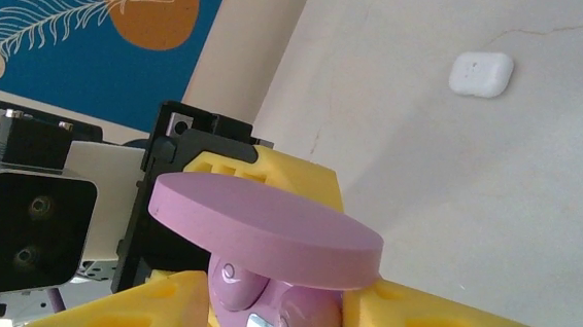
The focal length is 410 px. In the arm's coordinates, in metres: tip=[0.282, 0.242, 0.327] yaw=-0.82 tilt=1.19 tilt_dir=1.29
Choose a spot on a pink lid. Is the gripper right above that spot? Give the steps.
Pink lid: pixel (274, 232)
Spot straight below the gripper: (278, 291)
Error right in the image ≈ 0.017 m
Error up in the image ≈ 0.008 m
Image right, in the arm's axes = (cos(yaw), sin(yaw)) = (cos(-0.82), sin(-0.82)) = (0.682, -0.731)
Image up, in the arm's axes = (-sin(yaw), cos(yaw)) = (0.731, 0.682)
Move = error right × image right + error up × image up = 0.017 × (0.682, -0.731) + 0.008 × (0.731, 0.682) = (0.017, -0.007) m
New position = tip + move = (0.282, 0.242) + (0.017, -0.007) = (0.299, 0.235) m
Distance to move = √(0.017² + (-0.007)²) = 0.018 m
Lined up (within 0.02 m)? 0.018 < 0.02, so yes
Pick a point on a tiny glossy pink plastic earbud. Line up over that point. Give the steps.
Tiny glossy pink plastic earbud: pixel (308, 325)
Spot straight below the gripper: (278, 291)
Error right in the image ≈ 0.008 m
Error up in the image ≈ -0.008 m
Image right, in the arm's axes = (cos(yaw), sin(yaw)) = (cos(-0.82), sin(-0.82)) = (0.682, -0.731)
Image up, in the arm's axes = (-sin(yaw), cos(yaw)) = (0.731, 0.682)
Move = error right × image right + error up × image up = 0.008 × (0.682, -0.731) + (-0.008) × (0.731, 0.682) = (0.000, -0.011) m
New position = tip + move = (0.282, 0.242) + (0.000, -0.011) = (0.282, 0.231) m
Distance to move = √(0.000² + (-0.011)²) = 0.011 m
Lined up before moving (within 0.02 m)? 0.011 < 0.02, so yes
